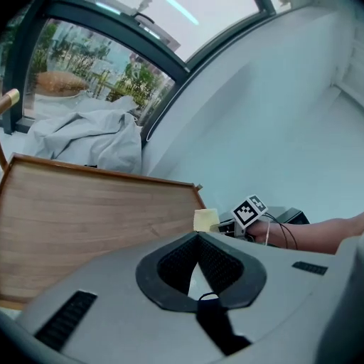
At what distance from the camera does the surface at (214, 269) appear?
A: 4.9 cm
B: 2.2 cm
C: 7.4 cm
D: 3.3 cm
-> C
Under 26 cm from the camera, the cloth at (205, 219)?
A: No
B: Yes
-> A
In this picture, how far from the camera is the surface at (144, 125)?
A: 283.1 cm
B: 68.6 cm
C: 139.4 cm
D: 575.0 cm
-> B
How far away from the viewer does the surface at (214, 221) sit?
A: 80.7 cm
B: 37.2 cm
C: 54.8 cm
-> B
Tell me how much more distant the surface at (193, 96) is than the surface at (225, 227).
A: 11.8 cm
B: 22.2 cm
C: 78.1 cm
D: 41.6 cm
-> A
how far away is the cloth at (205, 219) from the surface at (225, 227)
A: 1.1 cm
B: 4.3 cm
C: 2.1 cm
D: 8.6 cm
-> D
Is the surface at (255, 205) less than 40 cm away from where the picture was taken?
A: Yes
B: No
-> A
